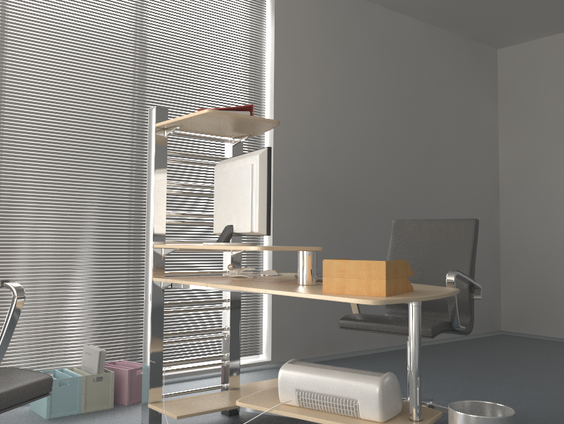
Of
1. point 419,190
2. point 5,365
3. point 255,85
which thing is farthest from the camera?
point 419,190

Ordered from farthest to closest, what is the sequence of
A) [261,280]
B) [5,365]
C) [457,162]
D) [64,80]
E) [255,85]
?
[457,162]
[255,85]
[64,80]
[5,365]
[261,280]

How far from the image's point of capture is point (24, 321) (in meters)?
3.47

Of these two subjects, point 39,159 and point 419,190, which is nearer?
point 39,159

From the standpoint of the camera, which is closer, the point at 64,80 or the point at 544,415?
the point at 544,415

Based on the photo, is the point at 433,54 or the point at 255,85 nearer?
the point at 255,85

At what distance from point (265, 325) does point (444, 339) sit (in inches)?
83.1

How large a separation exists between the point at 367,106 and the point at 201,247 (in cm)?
308

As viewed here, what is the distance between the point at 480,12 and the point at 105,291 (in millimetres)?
4108

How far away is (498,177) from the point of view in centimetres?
664

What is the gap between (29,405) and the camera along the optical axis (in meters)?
3.37

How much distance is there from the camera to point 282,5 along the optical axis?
4734mm

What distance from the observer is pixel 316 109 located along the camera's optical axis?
4930 mm

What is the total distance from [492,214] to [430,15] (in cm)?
215

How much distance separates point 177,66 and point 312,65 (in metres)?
1.22

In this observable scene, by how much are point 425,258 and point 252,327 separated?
1.60 m

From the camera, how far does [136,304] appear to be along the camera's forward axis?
393cm

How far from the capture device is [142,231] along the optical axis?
398cm

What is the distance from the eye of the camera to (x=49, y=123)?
3.60m

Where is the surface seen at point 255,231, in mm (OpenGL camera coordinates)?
(-113, -83, -2625)

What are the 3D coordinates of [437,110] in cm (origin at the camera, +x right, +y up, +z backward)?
(148, 96, -599)

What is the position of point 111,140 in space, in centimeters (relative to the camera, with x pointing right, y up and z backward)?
(-107, 44, -386)

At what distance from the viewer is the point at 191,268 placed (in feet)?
13.8
